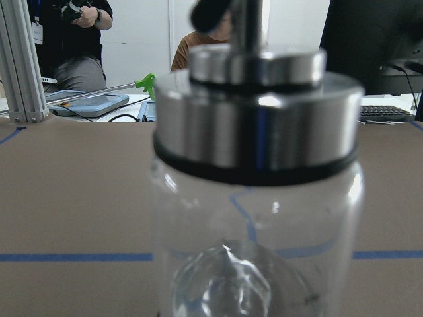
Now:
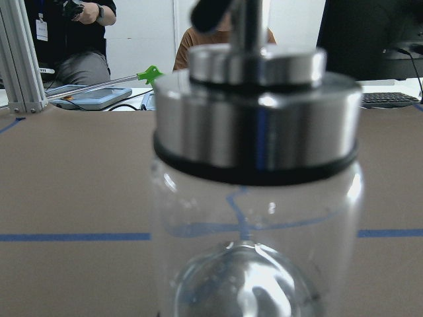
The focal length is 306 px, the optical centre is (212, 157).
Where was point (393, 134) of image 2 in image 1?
[392, 151]
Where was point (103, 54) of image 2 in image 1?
[98, 59]
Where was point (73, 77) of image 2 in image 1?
[68, 82]
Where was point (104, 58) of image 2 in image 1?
[99, 63]
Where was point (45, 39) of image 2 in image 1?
[40, 42]
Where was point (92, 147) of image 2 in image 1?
[96, 160]
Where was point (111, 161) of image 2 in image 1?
[117, 175]
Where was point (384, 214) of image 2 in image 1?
[390, 235]
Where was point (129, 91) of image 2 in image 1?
[127, 98]
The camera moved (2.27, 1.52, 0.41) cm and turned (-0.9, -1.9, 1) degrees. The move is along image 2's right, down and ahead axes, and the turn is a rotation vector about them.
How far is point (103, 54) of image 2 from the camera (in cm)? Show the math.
In image 1: (98, 59)
Lens distortion: small
Without the rotation = (98, 59) rotated by (0.9, 1.9, -1) degrees = (107, 57)
Parallax in x = 107 - 103 = 4 px, too small to triangulate
Estimated depth: about 160.4 cm
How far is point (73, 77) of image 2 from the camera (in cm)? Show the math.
In image 1: (68, 82)
Lens distortion: small
Without the rotation = (68, 82) rotated by (0.9, 1.9, -1) degrees = (78, 80)
Parallax in x = 78 - 73 = 5 px, too small to triangulate
Estimated depth: about 138.7 cm
